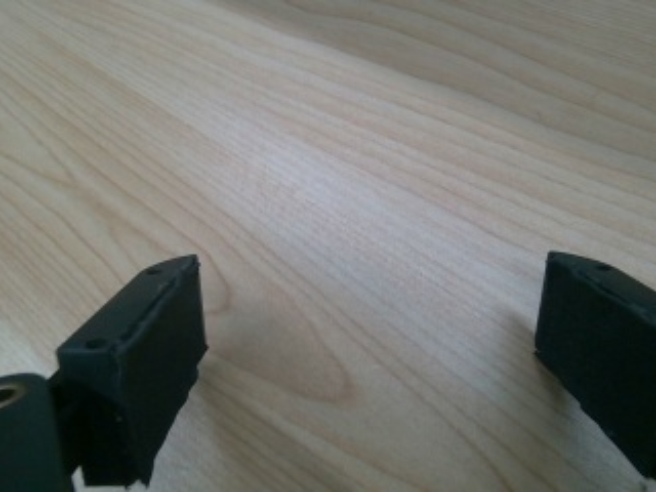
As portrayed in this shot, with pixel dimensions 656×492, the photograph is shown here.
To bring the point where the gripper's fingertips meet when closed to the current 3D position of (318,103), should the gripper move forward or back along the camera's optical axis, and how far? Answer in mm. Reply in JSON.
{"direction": "forward", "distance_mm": 34}

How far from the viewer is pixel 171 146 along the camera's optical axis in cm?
14.0

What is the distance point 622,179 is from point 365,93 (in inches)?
3.17

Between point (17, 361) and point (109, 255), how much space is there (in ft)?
0.11

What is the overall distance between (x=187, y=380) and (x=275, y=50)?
12.5cm

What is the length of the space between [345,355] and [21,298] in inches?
3.38

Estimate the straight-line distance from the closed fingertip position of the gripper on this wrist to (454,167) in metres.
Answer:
0.04

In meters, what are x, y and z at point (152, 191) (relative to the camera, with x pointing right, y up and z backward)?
(-0.052, 0.016, -0.131)

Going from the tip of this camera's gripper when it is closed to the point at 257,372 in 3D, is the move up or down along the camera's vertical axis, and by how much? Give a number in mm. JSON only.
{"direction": "down", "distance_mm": 23}

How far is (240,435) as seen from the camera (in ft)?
0.32

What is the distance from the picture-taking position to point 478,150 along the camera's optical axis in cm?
13.2

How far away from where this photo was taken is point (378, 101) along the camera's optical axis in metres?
0.14

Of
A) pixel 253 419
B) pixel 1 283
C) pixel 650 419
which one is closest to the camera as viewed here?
pixel 650 419

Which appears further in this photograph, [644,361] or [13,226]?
[13,226]

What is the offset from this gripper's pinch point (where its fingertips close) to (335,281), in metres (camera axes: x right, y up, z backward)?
(-0.008, -0.003, -0.001)

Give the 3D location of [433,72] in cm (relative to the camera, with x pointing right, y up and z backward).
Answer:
(3.6, 5.9, -15.1)

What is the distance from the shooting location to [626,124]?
0.13 m

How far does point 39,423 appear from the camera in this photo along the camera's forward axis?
0.173ft

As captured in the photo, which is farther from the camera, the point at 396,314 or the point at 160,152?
the point at 160,152

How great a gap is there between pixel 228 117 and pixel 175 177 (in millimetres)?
27

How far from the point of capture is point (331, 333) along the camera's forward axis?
10.7cm

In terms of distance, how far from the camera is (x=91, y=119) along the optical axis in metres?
0.15

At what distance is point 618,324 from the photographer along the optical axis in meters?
0.07

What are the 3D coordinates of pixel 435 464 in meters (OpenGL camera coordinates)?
(0.022, -0.045, -0.091)

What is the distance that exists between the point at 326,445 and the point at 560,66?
0.14 metres

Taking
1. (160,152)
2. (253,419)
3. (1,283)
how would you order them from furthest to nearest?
(160,152), (1,283), (253,419)
